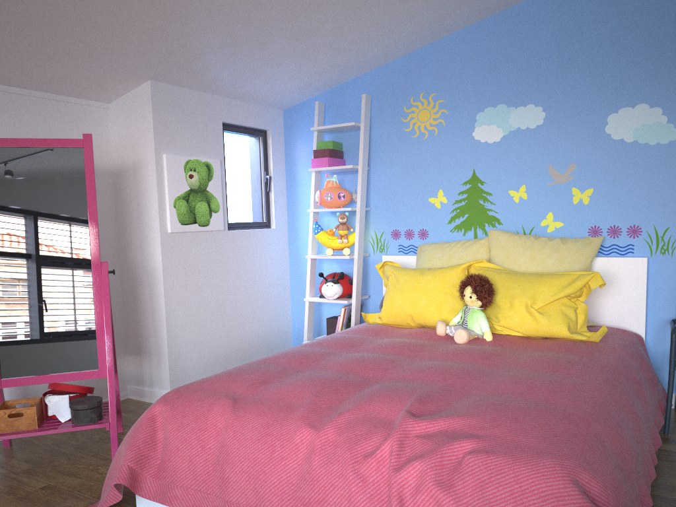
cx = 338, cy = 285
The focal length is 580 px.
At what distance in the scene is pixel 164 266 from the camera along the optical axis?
10.9 ft

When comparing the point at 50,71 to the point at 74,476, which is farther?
the point at 50,71

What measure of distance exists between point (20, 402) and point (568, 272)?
104 inches

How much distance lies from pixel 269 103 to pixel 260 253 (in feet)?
3.39

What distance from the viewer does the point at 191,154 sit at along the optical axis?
11.4 feet

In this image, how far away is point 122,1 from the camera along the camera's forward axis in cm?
240

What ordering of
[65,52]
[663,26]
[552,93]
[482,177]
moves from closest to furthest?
1. [65,52]
2. [663,26]
3. [552,93]
4. [482,177]

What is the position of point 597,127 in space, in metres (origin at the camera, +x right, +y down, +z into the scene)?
(1.40, -0.86, 3.16)

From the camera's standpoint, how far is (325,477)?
168 centimetres

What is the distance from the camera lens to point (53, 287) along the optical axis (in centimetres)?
268

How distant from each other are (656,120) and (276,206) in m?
2.41

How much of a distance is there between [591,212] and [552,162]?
356mm

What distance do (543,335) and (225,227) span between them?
6.77ft

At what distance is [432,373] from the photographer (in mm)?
2177

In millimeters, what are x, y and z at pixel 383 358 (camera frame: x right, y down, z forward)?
(188, 304, 2431)

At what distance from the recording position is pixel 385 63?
3.75 meters

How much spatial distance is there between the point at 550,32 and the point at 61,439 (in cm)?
337

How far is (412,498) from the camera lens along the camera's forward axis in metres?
1.53

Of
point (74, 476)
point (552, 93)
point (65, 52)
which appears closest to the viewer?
point (74, 476)

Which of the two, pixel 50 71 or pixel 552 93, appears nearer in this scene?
pixel 50 71

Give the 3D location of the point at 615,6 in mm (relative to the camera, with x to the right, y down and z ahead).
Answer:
(1450, -1460, 3054)

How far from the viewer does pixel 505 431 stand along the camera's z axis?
1.64 metres

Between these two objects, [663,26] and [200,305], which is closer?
[663,26]
